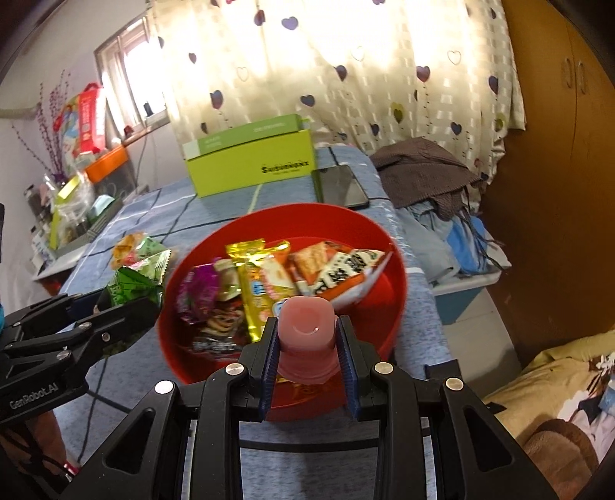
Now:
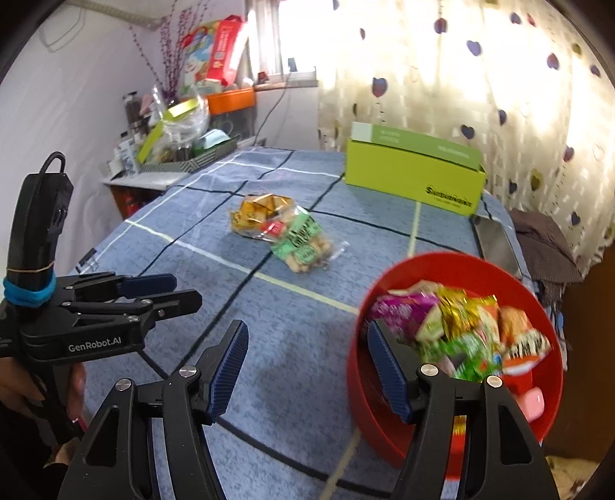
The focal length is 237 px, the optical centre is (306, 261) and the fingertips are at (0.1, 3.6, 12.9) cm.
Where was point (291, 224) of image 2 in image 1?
[139, 250]
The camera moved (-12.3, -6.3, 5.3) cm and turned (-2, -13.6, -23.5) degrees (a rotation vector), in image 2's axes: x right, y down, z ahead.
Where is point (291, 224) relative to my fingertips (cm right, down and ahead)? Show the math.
Same point in image 1: (139, 250)
Lens distortion: too large to triangulate
Depth: about 26.5 cm
Right of the camera = (x - centre x) * depth / focal length = (291 - 306) * 26.5 / 237 = -1.7 cm
Down from the camera = (y - centre y) * depth / focal length = (224 - 261) * 26.5 / 237 = -4.1 cm
From the fingertips = (right, down, depth) - fingertips = (-1.7, -4.1, 26.5) - (0.1, 3.6, 12.9) = (-1.8, -7.7, 13.6) cm
Would the fingertips close on that exact spot? no
